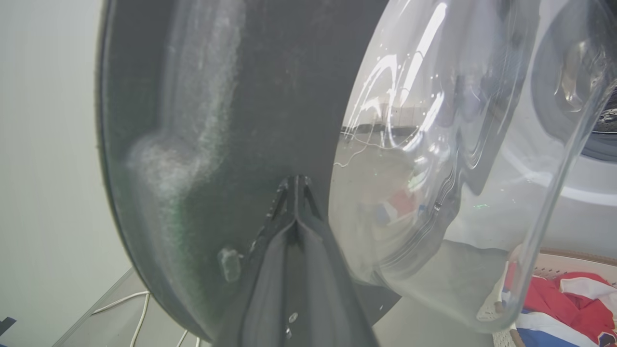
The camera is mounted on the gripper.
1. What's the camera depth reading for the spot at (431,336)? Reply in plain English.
The scene depth at the spot at (431,336) is 494 millimeters.
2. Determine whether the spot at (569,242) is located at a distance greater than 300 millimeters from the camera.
Yes
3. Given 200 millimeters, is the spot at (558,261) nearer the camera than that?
No
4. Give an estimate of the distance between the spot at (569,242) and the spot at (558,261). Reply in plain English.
The direct distance between the spot at (569,242) and the spot at (558,261) works out to 67 millimeters.
